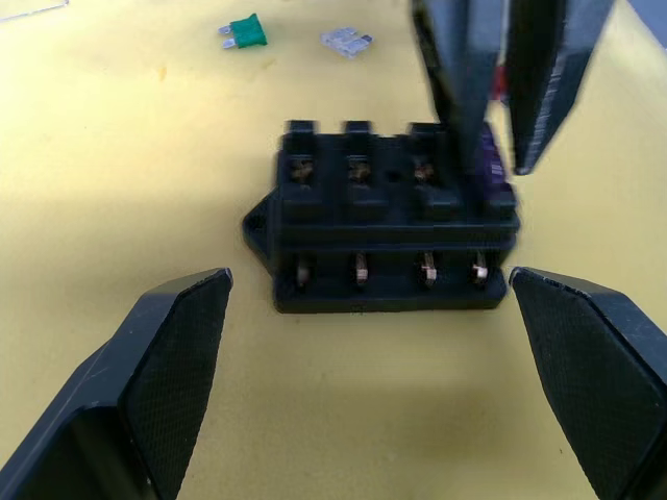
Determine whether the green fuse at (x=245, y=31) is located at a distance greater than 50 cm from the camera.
no
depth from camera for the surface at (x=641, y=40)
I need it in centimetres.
19.7
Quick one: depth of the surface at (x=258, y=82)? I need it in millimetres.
178
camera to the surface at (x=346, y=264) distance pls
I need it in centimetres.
11.2
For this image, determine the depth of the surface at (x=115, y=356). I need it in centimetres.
6.2
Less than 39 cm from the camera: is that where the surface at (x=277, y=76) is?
yes
